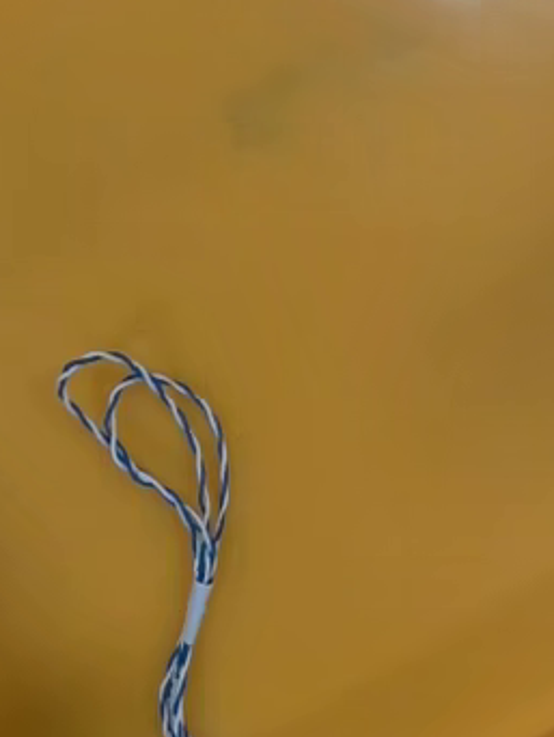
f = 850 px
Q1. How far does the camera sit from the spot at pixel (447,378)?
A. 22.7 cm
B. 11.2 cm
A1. A

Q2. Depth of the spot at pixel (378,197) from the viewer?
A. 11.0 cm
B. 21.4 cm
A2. B

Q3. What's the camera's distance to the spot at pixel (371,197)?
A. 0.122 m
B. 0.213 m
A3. B

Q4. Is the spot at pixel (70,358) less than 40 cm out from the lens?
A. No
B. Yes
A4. B

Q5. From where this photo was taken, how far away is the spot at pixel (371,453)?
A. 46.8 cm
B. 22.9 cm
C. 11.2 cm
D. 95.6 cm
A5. B

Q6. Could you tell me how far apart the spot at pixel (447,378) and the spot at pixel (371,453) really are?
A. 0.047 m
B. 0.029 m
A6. B

